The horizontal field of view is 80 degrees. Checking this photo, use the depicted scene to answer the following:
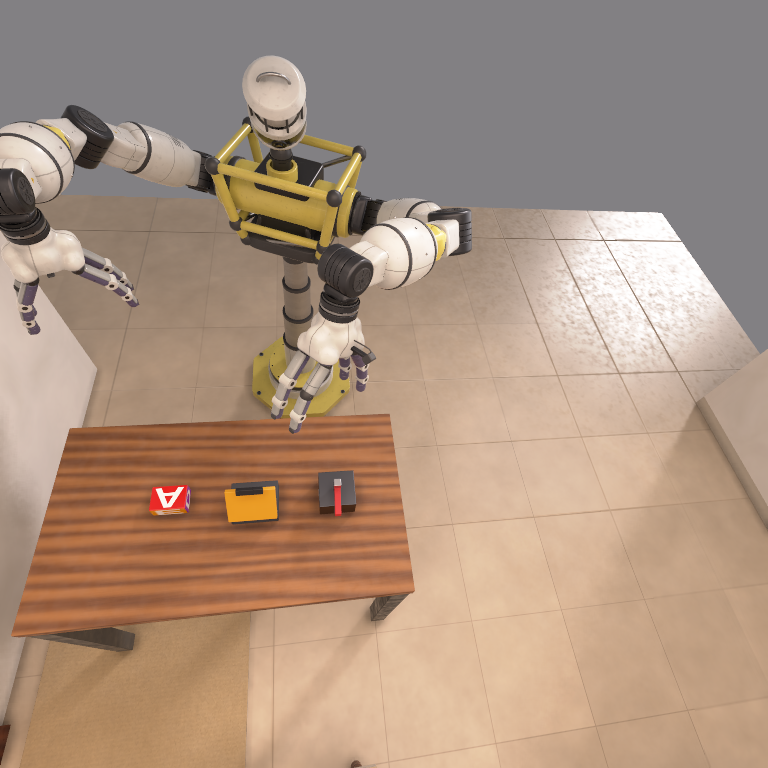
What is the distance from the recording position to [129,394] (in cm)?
254.6

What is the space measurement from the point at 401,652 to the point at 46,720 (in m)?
1.398

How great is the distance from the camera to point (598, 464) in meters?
2.658

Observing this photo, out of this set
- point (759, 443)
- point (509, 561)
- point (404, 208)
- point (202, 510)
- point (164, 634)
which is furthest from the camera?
point (759, 443)

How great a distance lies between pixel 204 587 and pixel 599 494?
82.93 inches

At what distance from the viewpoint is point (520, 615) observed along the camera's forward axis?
2.157 meters

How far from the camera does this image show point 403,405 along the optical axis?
2.721 metres

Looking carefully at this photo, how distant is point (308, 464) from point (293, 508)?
0.545 feet

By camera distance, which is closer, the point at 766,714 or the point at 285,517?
the point at 285,517

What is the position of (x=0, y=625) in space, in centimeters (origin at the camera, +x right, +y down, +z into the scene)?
(-146.1, 92.0, 173.5)

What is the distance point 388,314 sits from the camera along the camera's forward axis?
310.6 centimetres

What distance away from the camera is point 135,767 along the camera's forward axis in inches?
66.86

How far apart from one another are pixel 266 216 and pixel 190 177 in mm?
280

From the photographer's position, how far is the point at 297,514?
1.538 metres

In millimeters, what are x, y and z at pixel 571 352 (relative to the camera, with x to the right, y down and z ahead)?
(1282, -215, 3115)

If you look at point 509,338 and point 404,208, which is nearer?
point 404,208

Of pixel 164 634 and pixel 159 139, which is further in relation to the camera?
pixel 164 634

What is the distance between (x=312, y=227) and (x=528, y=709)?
85.94 inches

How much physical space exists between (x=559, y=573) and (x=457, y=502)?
601 millimetres

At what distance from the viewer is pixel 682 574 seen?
235.9 centimetres

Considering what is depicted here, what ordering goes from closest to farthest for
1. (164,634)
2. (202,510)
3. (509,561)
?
(202,510) < (164,634) < (509,561)

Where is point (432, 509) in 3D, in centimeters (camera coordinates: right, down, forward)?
(25.4, 65.8, 239.0)

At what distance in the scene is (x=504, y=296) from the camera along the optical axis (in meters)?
3.339
